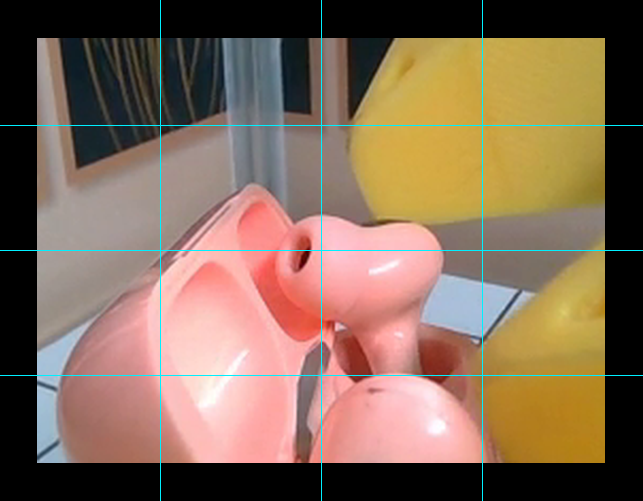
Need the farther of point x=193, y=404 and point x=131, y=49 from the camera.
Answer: point x=131, y=49
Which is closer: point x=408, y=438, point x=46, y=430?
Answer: point x=408, y=438
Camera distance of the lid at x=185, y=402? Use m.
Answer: ~0.072 meters
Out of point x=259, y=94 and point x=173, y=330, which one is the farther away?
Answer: point x=259, y=94
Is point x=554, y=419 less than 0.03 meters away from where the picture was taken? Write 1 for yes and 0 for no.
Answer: 0
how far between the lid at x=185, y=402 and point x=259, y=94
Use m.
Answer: ~0.812 meters
